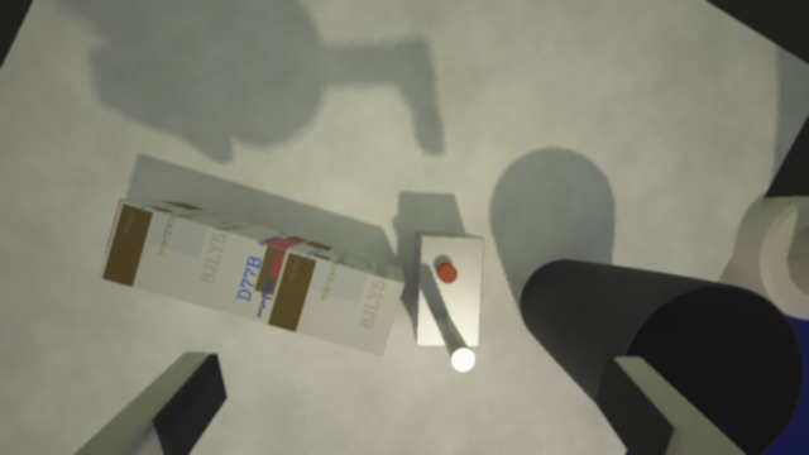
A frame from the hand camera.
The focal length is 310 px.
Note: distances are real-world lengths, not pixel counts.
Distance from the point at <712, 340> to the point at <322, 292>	0.21 m
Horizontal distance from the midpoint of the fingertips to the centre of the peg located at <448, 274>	0.03 m
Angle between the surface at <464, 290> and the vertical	90°
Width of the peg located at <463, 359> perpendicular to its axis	0.01 m
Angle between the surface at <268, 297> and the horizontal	0°
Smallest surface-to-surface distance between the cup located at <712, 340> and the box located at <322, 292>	0.09 m
